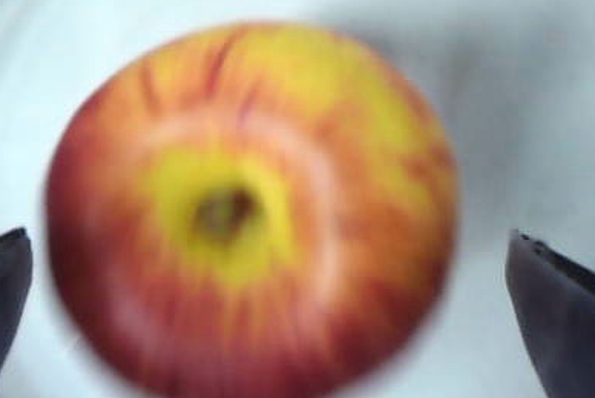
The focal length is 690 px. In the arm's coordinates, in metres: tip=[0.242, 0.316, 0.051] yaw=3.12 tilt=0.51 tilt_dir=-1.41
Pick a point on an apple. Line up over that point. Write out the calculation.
Apple: pixel (250, 192)
Where the gripper would land: (284, 248)
Error right in the picture ≈ 0.000 m
Error up in the picture ≈ 0.010 m
Picture right, in the arm's axes = (cos(yaw), sin(yaw)) = (cos(3.12), sin(3.12)) = (-1.000, 0.022)
Picture up, in the arm's axes = (-sin(yaw), cos(yaw)) = (-0.022, -1.000)
Move = error right * picture right + error up * picture up = 0.000 * (-1.000, 0.022) + 0.010 * (-0.022, -1.000) = (0.000, -0.010) m
New position = tip + move = (0.242, 0.316) + (0.000, -0.010) = (0.242, 0.306) m
Length of the move = sqrt(0.000^2 + (-0.010)^2) = 0.010 m
Already lined up (within 0.02 m)? 0.010 < 0.02, so yes
